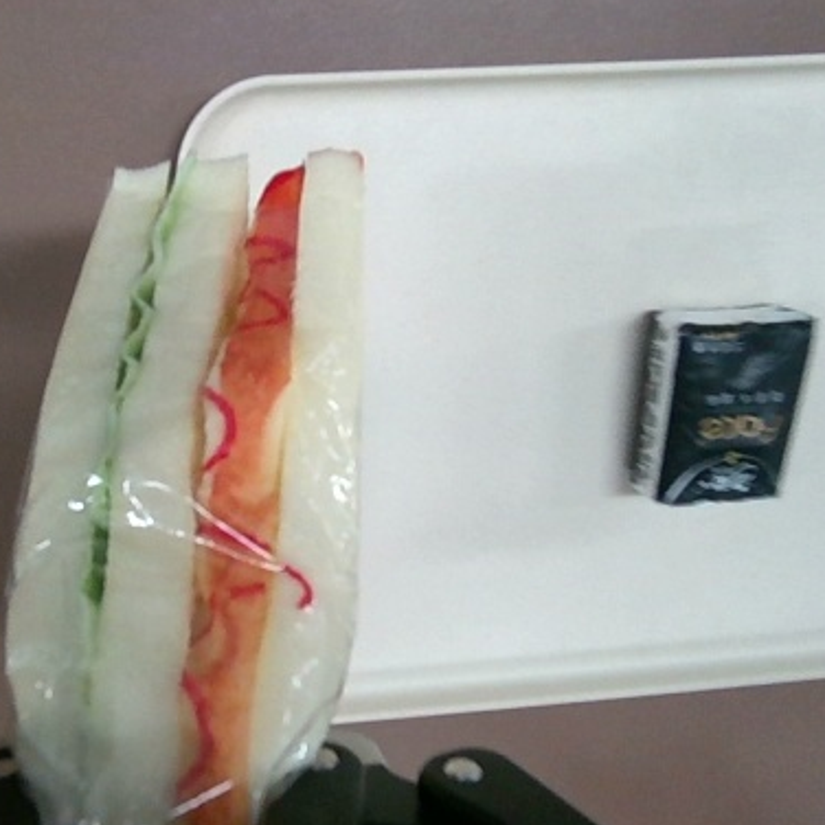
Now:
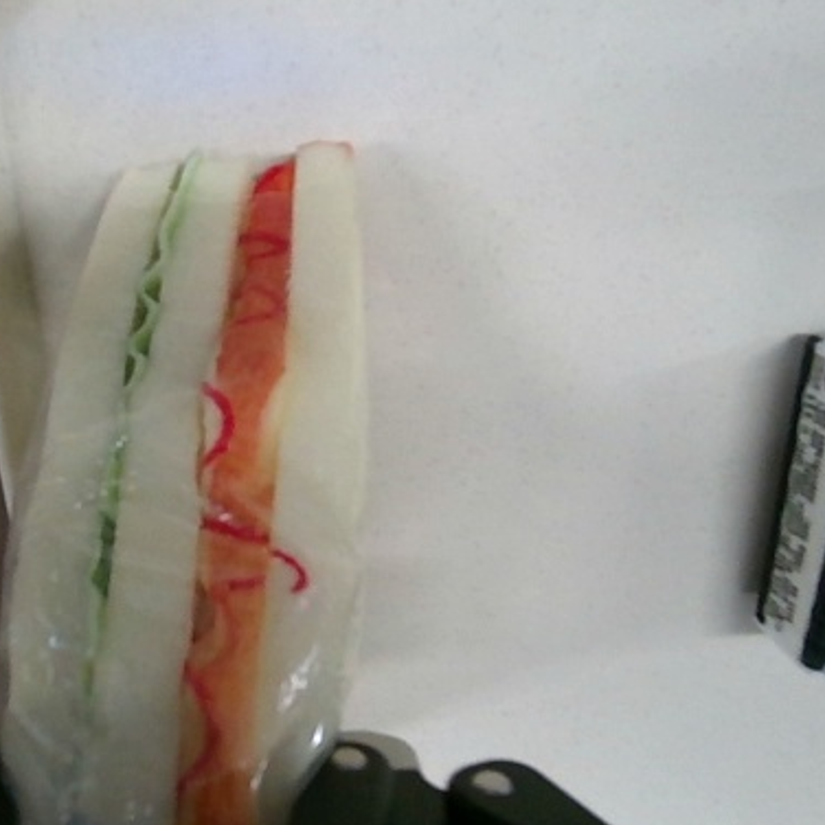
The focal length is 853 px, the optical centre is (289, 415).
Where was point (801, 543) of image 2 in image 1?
[652, 429]
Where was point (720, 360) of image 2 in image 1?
[605, 325]
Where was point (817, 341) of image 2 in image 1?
[656, 313]
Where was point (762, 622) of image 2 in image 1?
[635, 483]
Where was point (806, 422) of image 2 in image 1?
[652, 360]
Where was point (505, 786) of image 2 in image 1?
on the gripper
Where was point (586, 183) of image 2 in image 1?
[529, 223]
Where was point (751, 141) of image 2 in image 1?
[617, 201]
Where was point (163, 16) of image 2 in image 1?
[301, 131]
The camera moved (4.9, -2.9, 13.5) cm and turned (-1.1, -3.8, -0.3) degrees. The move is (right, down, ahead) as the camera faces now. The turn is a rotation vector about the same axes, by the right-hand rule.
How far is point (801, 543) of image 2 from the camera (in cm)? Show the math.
In image 1: (652, 429)
Lens distortion: small
Without the rotation = (652, 429) rotated by (1.1, 3.8, 0.3) degrees = (721, 415)
Disparity in y = 415 − 543 = -128 px
Pixels from centre = 415 − 415 = 0 px
Depth = (focal length × move down − pixels from centre × move ahead) ÷ disparity = (853 × (-2.9) − 0 × 13.5) ÷ (-128) = (-2473.7 − 0) ÷ (-128) = -2473.7 ÷ (-128) = 19.3 cm
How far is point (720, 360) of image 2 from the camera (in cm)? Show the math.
In image 1: (605, 325)
Lens distortion: small
Without the rotation = (605, 325) rotated by (1.1, 3.8, 0.3) degrees = (672, 308)
Disparity in y = 308 − 360 = -52 px
Pixels from centre = 308 − 415 = -107 px
Depth = (focal length × move down − pixels from centre × move ahead) ÷ disparity = (853 × (-2.9) − (-107) × 13.5) ÷ (-52) = (-2473.7 − (-1444.5)) ÷ (-52) = -1029.2 ÷ (-52) = 19.8 cm
